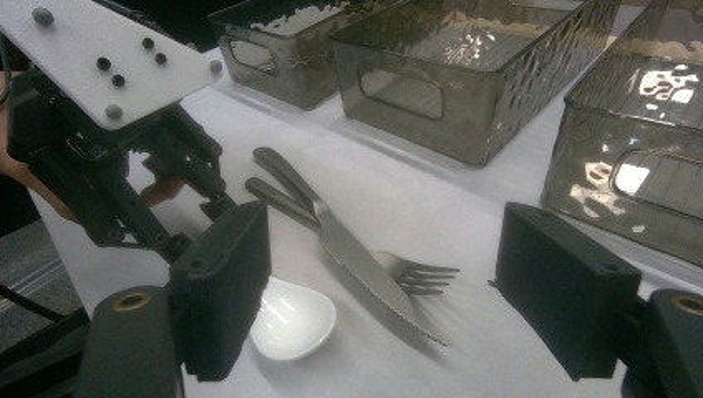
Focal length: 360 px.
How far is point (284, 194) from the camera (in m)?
0.280
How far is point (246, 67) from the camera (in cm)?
40.3
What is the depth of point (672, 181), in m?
0.175
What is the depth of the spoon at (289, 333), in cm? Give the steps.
Real size ≈ 4.0 cm
Edge pixels: (281, 358), (305, 288)
Size in the image = √((305 - 281)² + (358 - 288)²) = 74 px
Distance from the camera = focal length · real size / size in the image = 360 · 4.0 / 74 = 19.5 cm
